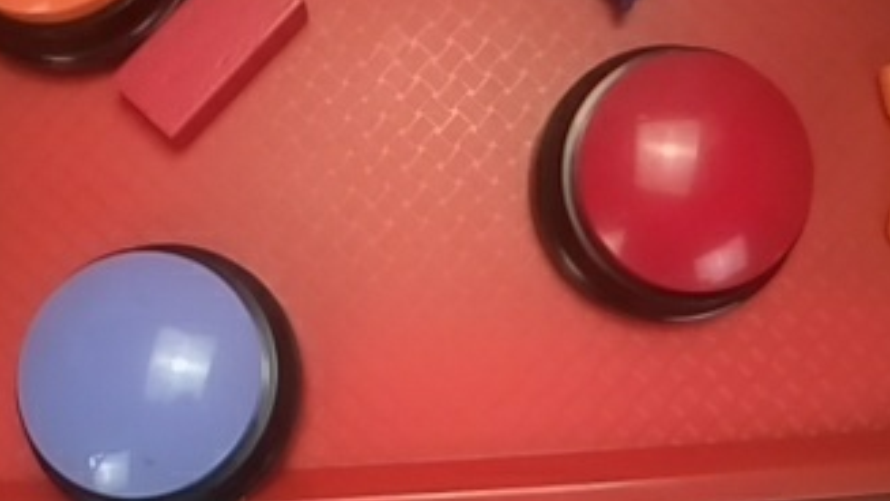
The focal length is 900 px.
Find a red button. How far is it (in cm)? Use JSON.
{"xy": [684, 175], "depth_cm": 26.2}
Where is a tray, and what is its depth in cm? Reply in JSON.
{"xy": [401, 431], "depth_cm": 29.3}
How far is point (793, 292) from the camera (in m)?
0.298
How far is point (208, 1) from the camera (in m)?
0.285
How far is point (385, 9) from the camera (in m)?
0.298
